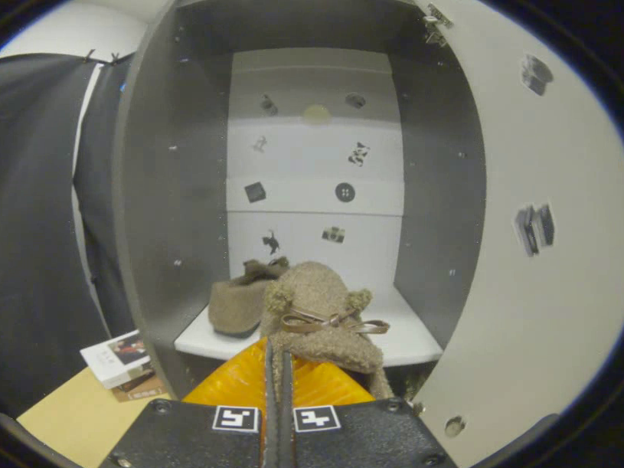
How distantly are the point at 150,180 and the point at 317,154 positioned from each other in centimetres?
31.0

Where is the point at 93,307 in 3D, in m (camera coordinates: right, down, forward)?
(-0.852, 0.326, 0.667)

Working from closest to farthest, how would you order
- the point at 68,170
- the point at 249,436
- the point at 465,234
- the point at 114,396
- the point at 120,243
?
1. the point at 249,436
2. the point at 120,243
3. the point at 465,234
4. the point at 114,396
5. the point at 68,170

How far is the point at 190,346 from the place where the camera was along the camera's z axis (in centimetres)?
25.3

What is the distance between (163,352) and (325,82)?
591 mm

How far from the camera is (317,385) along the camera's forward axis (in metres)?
0.088

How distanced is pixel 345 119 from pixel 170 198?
359mm

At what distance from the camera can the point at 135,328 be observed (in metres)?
0.728

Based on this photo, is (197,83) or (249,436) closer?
(249,436)

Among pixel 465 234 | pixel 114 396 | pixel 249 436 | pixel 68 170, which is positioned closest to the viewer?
pixel 249 436

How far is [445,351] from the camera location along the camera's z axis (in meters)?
0.218

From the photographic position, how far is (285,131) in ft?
1.451

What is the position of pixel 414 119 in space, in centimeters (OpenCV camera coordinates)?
(18.2, -22.4, 36.2)

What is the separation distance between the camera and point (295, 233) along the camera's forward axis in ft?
1.555

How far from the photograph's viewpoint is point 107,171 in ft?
2.125

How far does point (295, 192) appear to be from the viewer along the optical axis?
18.07 inches

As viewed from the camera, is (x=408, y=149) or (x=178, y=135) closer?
(x=178, y=135)

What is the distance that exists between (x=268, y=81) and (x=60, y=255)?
931 mm

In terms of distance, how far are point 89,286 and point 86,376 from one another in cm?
46.5

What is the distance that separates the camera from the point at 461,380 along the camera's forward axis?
17.0 centimetres

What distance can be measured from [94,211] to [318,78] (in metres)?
0.888

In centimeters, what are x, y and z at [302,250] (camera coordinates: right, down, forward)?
(-1.9, 3.7, 48.0)

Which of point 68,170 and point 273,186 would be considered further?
point 68,170
